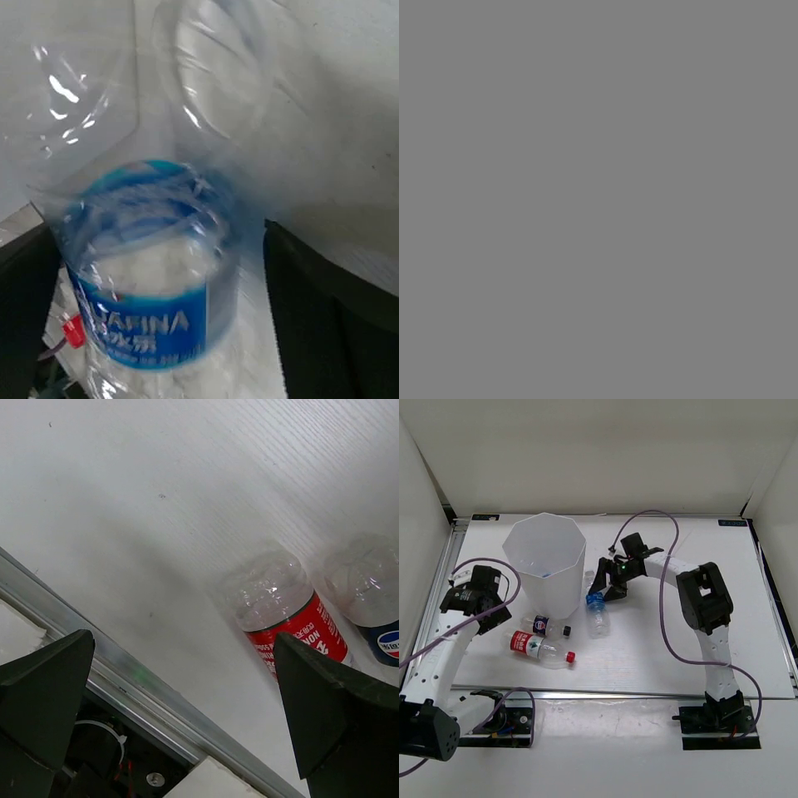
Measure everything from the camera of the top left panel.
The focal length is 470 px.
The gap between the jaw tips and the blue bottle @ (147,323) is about 0.030 m.
